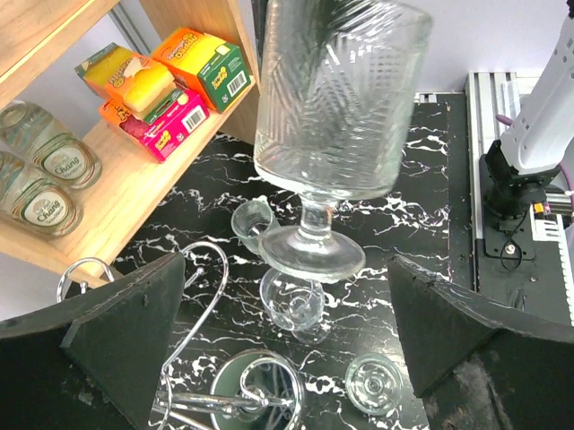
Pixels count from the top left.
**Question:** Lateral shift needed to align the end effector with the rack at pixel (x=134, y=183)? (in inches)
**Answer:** left by 8.6in

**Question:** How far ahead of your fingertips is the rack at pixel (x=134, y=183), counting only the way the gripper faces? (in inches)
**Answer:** 10.9in

